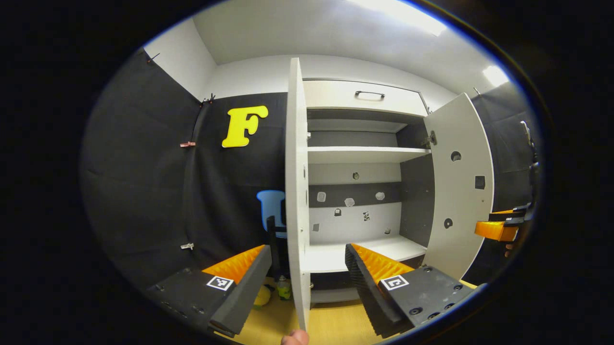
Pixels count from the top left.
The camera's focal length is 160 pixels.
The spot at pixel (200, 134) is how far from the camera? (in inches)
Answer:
About 33.0 in
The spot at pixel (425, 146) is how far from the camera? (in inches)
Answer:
About 18.9 in
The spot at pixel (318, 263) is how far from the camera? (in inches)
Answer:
About 18.9 in
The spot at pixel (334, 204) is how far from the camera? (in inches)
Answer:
About 29.4 in
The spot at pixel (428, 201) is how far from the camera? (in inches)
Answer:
About 18.5 in
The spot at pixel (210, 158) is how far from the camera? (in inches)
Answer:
About 32.5 in
